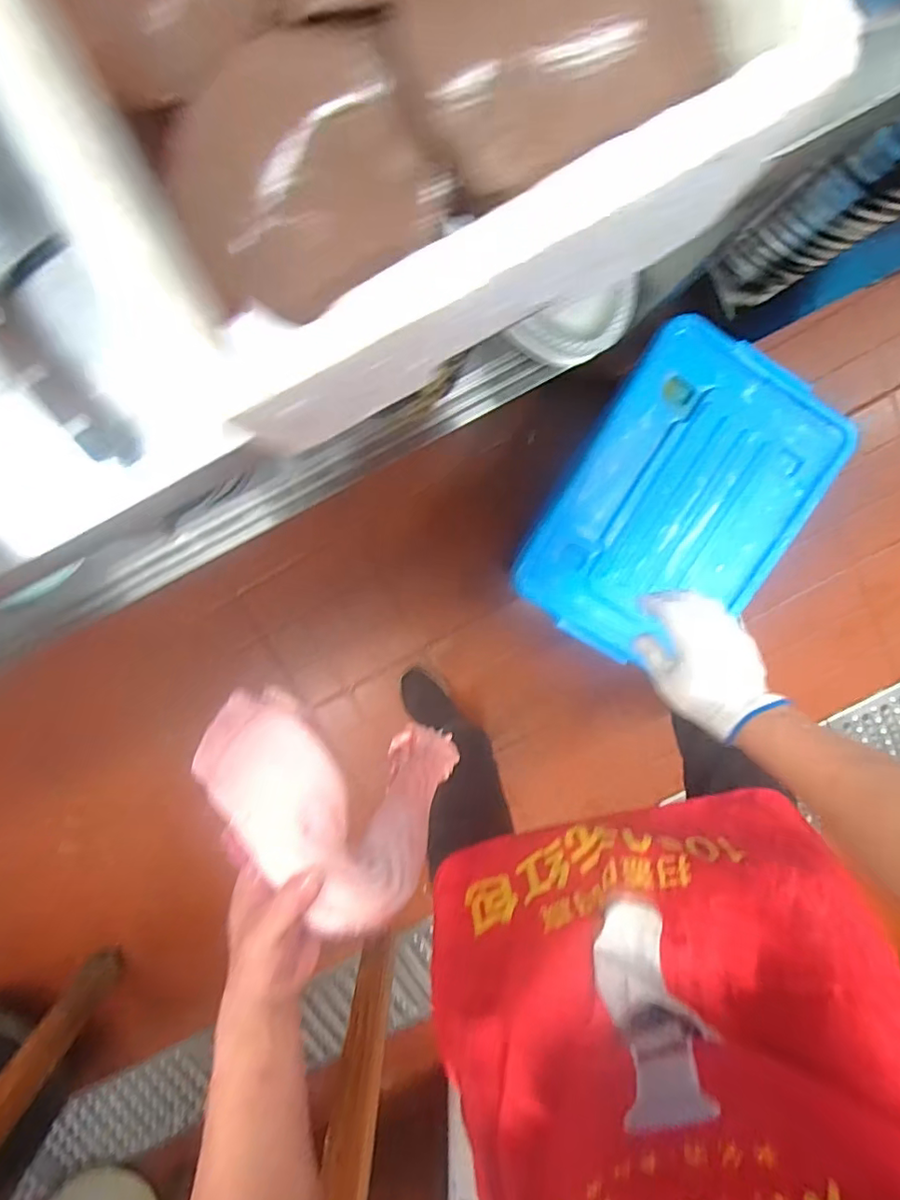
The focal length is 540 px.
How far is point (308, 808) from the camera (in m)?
0.54
